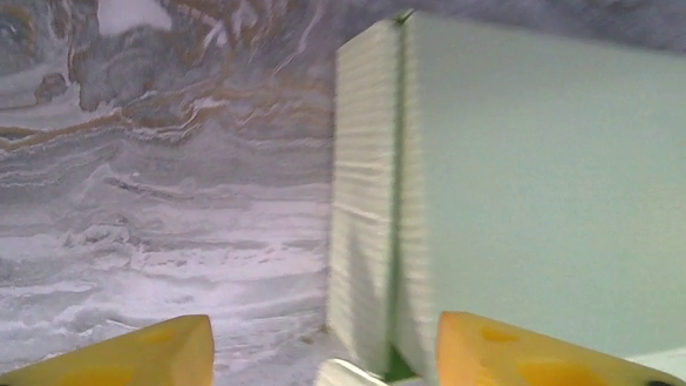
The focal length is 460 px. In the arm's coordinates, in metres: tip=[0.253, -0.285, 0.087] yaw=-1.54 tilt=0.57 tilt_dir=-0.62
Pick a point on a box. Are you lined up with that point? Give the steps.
Box: at (534, 189)
Where the gripper would land: (248, 267)
Error right in the picture ≈ 0.072 m
Error up in the picture ≈ 0.028 m
Picture right, in the arm's axes = (cos(yaw), sin(yaw)) = (cos(-1.54), sin(-1.54)) = (0.031, -1.000)
Picture up, in the arm's axes = (-sin(yaw), cos(yaw)) = (1.000, 0.031)
Move = error right × picture right + error up × picture up = 0.072 × (0.031, -1.000) + 0.028 × (1.000, 0.031) = (0.030, -0.071) m
New position = tip + move = (0.253, -0.285) + (0.030, -0.071) = (0.283, -0.356) m
Distance to move = √(0.030² + (-0.071)²) = 0.077 m
Lined up (within 0.02 m)? 0.077 ≥ 0.02, so no
